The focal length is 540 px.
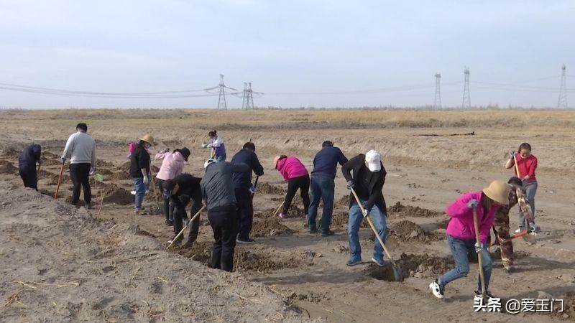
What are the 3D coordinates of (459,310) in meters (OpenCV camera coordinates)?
(1.90, 1.65, 5.95)

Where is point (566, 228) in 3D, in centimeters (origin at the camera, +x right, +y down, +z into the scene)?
(499, 120, 964)

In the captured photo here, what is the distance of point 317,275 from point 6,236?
4.57 metres

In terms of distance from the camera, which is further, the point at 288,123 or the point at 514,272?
the point at 288,123

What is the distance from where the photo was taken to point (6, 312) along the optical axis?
16.5 feet

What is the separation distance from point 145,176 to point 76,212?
1858mm

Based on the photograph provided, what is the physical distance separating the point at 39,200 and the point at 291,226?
4796mm

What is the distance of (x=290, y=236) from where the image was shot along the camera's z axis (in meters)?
9.36

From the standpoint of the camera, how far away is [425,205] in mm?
12227

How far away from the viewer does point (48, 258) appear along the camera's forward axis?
6828 mm

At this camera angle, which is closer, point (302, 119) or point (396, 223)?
point (396, 223)

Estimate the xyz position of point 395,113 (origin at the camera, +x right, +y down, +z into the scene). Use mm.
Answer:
(12444, -5581, 61875)

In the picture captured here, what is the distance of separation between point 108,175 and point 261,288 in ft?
41.2

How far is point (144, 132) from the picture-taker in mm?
38031

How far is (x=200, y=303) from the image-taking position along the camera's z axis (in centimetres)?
538

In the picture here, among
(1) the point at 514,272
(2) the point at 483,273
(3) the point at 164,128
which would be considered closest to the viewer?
(2) the point at 483,273

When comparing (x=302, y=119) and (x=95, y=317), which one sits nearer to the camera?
(x=95, y=317)

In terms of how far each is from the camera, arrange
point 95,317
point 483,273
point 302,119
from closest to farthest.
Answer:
point 95,317 < point 483,273 < point 302,119

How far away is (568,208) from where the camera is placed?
11562 millimetres

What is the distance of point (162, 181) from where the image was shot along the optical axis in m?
9.77

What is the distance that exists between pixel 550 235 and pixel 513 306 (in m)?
3.79

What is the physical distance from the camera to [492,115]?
52.0 m

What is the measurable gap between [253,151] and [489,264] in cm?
453
